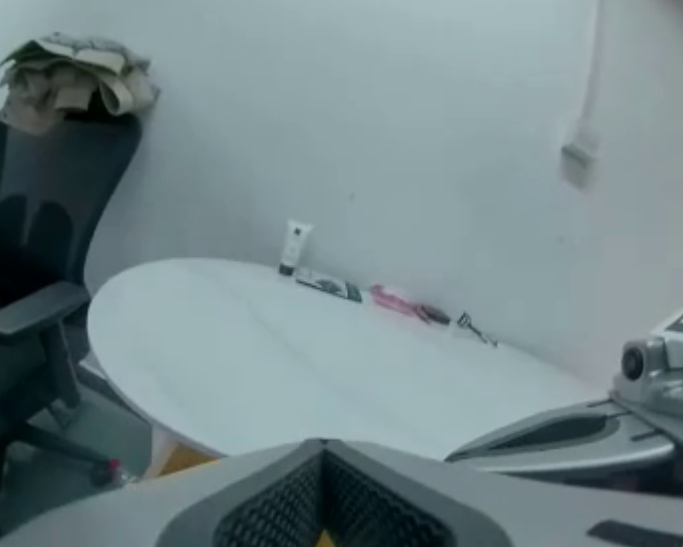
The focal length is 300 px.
Can you measure point <452, 28> to point <562, 174>? Use centimetres. Leave out the unit. -> 46
closer to camera: point <566, 468> or point <452, 28>? -> point <566, 468>
Depth comparison between point <380, 370> and point <106, 166>: which is farther? -> point <106, 166>
Is point <68, 160> more than 100 cm from where the picture was taken? -> no
Say the depth of point <562, 174>. Use centimetres. Leave out the unit. -> 68
Judging from the image, how far is point <380, 370> from point <106, 166>? Use centimetres. Leave out the unit. -> 75
How much is the distance from point <566, 468> to point <176, 280>? Use centimetres. Leave out the unit. -> 48
